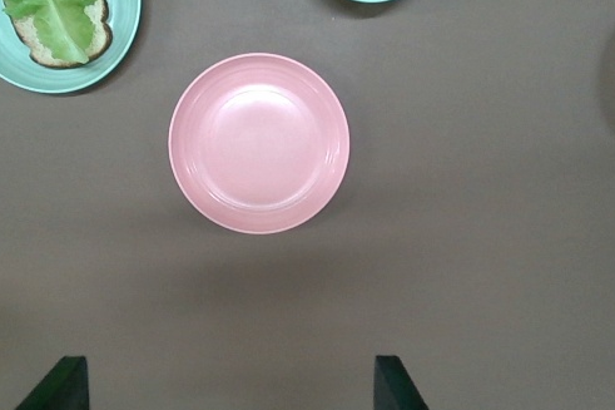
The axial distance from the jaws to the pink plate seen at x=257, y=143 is thirty-nine centimetres.
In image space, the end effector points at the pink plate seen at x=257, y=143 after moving up.
